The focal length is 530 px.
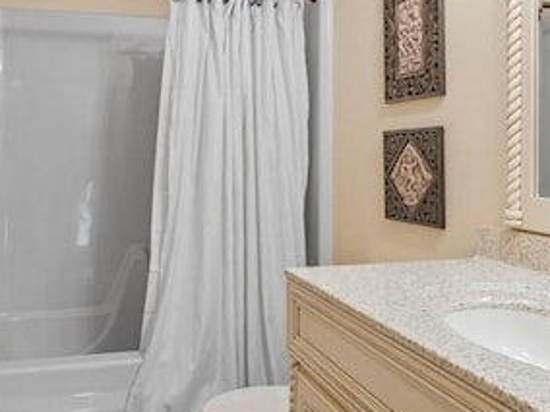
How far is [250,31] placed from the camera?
6.89ft

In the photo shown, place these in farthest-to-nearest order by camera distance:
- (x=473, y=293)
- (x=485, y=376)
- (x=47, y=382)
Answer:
1. (x=47, y=382)
2. (x=473, y=293)
3. (x=485, y=376)

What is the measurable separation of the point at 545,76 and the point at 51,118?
2.25 meters

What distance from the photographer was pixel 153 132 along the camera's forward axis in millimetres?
2816

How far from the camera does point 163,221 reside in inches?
81.2

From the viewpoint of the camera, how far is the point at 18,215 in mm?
2609

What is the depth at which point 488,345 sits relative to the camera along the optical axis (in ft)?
3.58

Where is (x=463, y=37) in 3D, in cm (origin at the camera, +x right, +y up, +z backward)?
(51, 47, -150)

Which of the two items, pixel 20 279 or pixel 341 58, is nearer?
pixel 341 58

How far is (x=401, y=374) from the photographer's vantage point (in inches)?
35.6

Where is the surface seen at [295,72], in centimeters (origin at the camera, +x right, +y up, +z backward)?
(7, 56, -217)

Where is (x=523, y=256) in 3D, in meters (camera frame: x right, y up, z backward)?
(0.58, -0.11, -1.38)

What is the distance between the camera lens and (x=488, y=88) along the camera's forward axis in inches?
56.9

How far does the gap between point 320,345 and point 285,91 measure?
125 centimetres

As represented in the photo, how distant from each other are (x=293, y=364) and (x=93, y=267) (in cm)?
179

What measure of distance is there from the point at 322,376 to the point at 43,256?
6.58ft

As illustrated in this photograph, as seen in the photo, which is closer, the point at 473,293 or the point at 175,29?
the point at 473,293

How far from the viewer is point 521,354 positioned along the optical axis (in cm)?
109

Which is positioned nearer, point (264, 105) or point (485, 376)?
point (485, 376)

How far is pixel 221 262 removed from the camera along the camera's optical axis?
2.12 metres

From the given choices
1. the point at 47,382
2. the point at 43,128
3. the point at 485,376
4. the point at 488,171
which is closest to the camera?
the point at 485,376

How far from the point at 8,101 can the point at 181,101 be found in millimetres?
1138

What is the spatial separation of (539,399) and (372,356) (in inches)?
13.5
